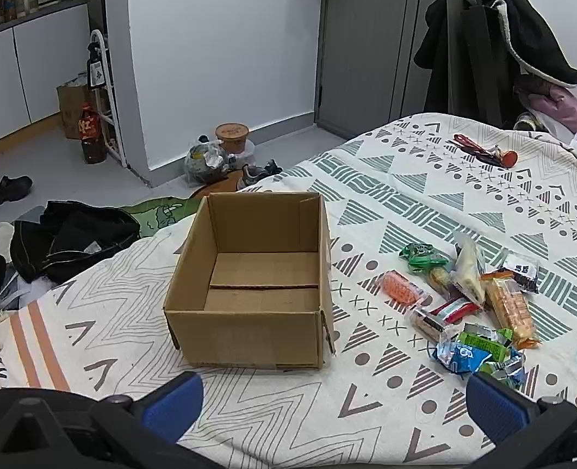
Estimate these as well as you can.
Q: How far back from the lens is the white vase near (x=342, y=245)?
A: I don't see any white vase in this image.
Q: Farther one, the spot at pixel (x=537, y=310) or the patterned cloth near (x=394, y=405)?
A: the spot at pixel (x=537, y=310)
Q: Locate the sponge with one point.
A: This image doesn't seem to have a sponge in it.
